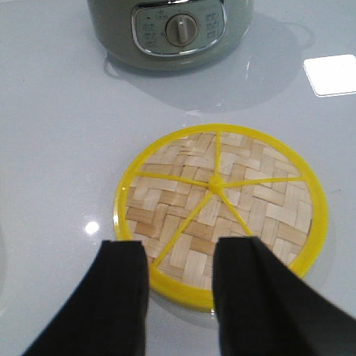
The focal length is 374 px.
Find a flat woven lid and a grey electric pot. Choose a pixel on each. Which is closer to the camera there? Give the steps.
Flat woven lid: at (222, 208), depth ≈ 37.2 cm
Grey electric pot: at (173, 25), depth ≈ 46.6 cm
Comparison: 37.2 < 46.6
Closer to the camera: flat woven lid
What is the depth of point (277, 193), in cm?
38.2
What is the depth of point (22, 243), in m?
0.405
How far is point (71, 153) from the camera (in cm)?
47.7
